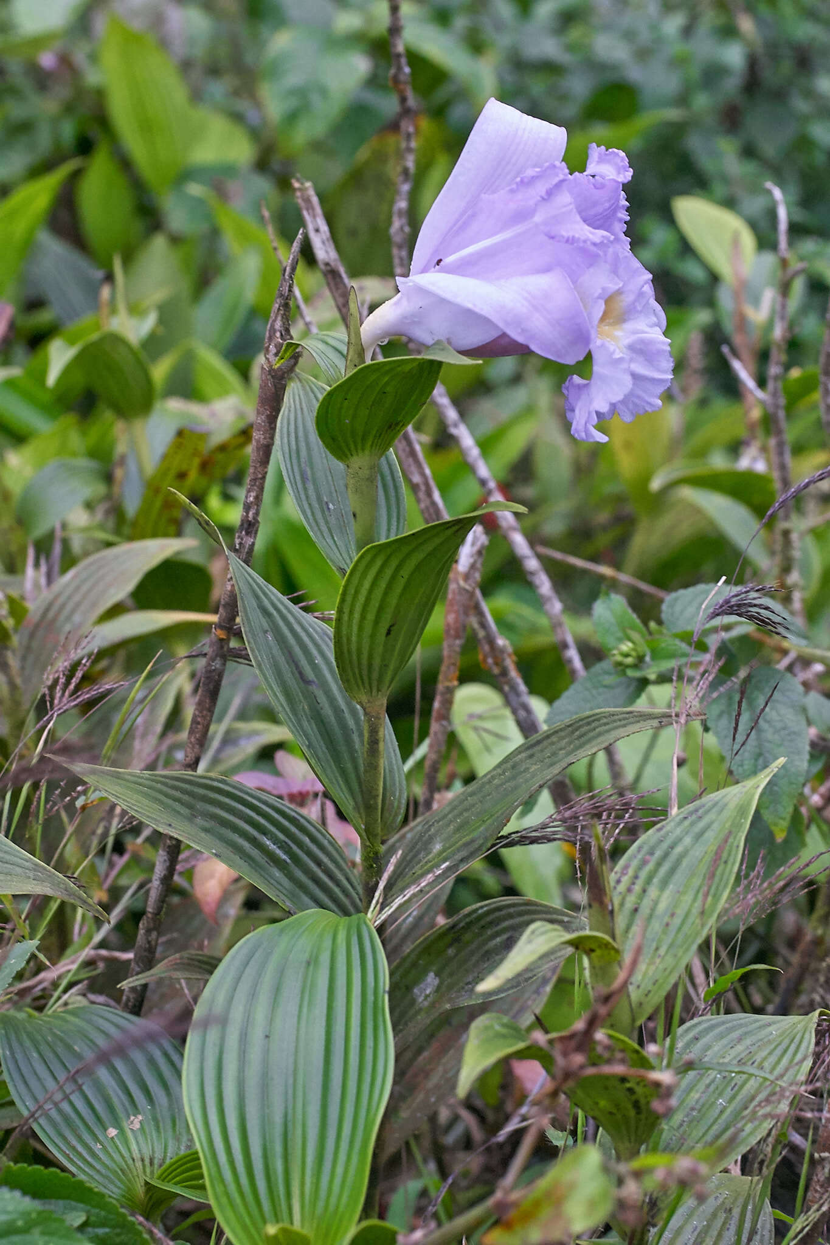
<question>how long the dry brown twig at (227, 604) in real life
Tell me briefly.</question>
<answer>The physical length of the dry brown twig at (227, 604) comes to roughly 11.9 inches.</answer>
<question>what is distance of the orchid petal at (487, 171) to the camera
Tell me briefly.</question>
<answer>The orchid petal at (487, 171) sits 18.9 inches from the camera.</answer>
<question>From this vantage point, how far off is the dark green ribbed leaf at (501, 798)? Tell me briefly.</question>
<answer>The dark green ribbed leaf at (501, 798) sits 20.3 inches from the camera.</answer>
